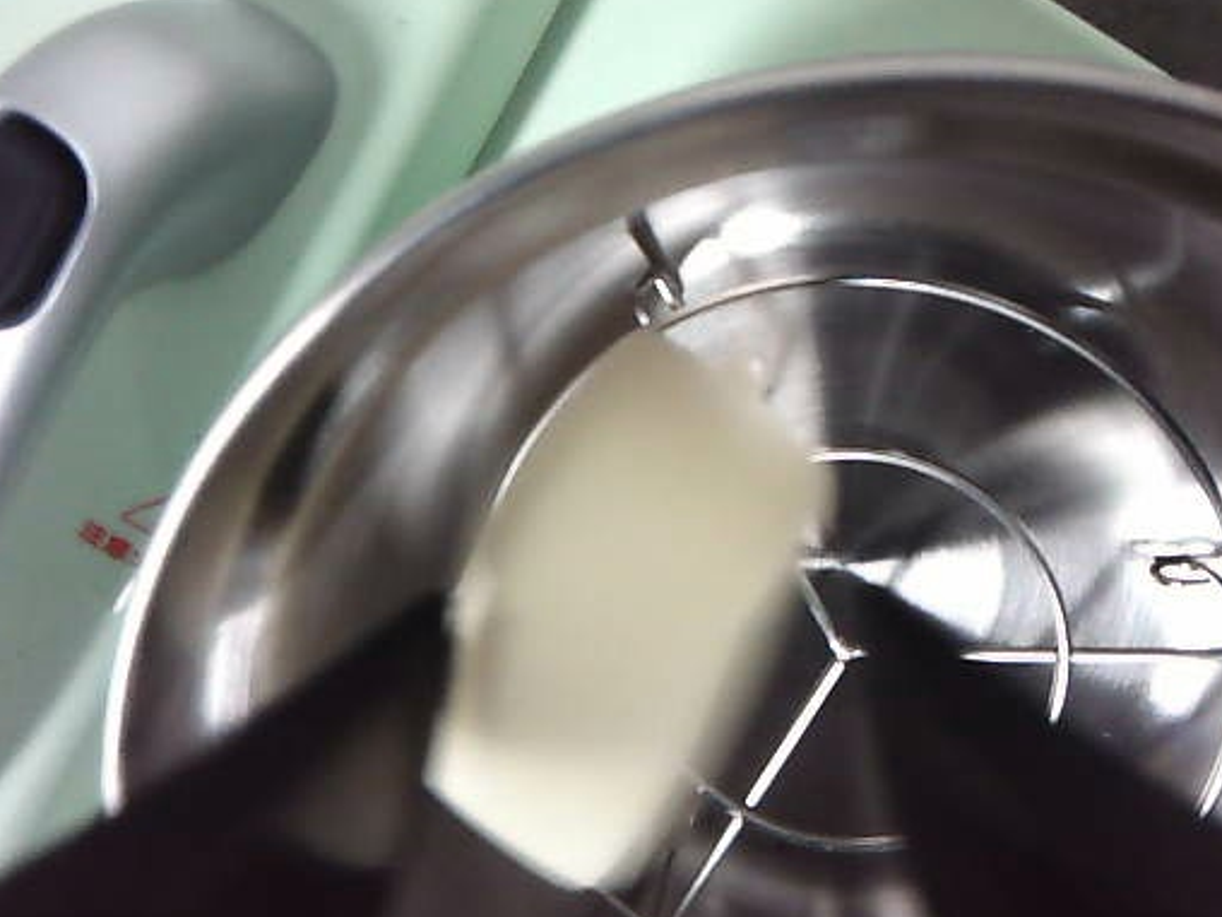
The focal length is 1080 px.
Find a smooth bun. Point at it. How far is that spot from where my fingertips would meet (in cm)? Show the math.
Where the fingertips would meet: at (660, 627), depth: about 12.3 cm
Smooth bun: at (621, 614), depth: about 11.3 cm
Forward = object depth - fingertip depth = 11.3 - 12.3 = -1.0 cm
Right of the fingertips: about -0.4 cm
Down from the fingertips: about -0.4 cm
Total distance = sqrt(forward^2 + right^2 + down^2) = sqrt((-1.0)^2 + (-0.4)^2 + (-0.4)^2) = 1.1 cm
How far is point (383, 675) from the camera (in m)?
0.101
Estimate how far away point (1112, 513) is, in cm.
14.4
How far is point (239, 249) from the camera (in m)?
0.145
